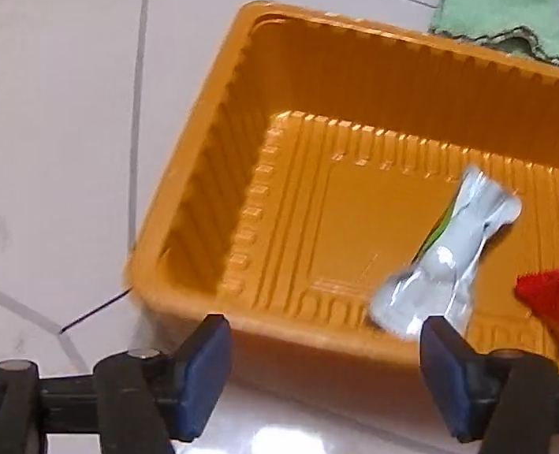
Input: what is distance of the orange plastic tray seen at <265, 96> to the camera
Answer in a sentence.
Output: Relative to the camera, the orange plastic tray seen at <265, 96> sits at a depth of 14.3 in.
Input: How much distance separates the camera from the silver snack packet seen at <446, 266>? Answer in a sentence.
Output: Relative to the camera, the silver snack packet seen at <446, 266> sits at a depth of 11.6 in.
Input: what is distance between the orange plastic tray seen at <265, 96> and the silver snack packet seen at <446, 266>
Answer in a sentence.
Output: The straight-line distance between the orange plastic tray seen at <265, 96> and the silver snack packet seen at <446, 266> is 6.1 in.
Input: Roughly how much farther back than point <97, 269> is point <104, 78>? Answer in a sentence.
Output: Point <104, 78> is farther from the camera than point <97, 269> by 3.3 in.
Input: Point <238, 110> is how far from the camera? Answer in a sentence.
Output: From the lens, point <238, 110> is about 12.5 in away.
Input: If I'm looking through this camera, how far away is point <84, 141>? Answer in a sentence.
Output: The scene depth at point <84, 141> is 14.0 in.
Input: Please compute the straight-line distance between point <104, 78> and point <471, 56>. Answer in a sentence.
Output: Point <104, 78> and point <471, 56> sit about 9.7 in from each other.
